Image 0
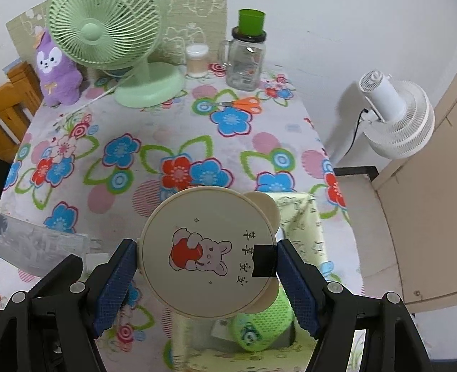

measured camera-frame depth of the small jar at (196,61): 45.6 cm
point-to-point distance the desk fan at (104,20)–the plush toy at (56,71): 27.5 cm
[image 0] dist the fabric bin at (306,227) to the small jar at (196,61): 43.5 cm
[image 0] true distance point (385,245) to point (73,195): 151.3 cm
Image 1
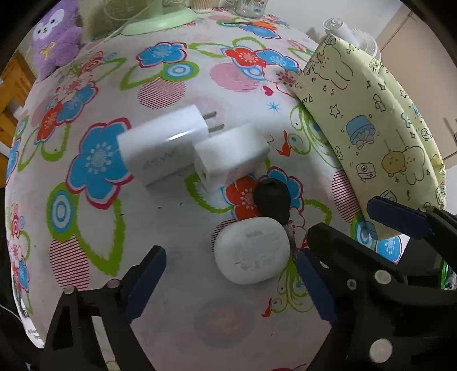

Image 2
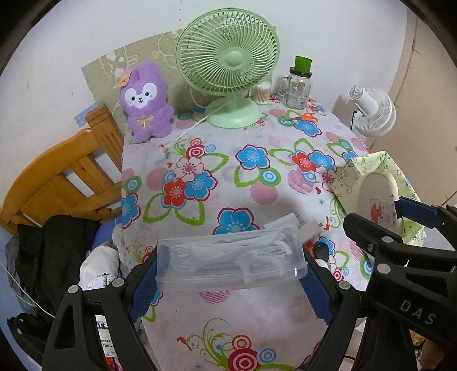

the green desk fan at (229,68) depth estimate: 27.5 cm
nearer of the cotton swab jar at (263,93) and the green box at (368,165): the green box
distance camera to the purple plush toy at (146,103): 36.6 cm
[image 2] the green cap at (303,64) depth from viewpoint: 37.8 cm
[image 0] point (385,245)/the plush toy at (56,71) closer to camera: the plush toy at (56,71)
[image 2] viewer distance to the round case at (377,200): 11.0 cm
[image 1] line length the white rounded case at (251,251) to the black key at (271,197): 5.1 cm
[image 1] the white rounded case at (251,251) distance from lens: 11.2 cm
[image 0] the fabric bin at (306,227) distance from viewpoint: 24.0 cm
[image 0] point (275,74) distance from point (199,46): 21.2 cm
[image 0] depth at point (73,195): 32.1 cm
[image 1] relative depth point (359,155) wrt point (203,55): -5.0 cm
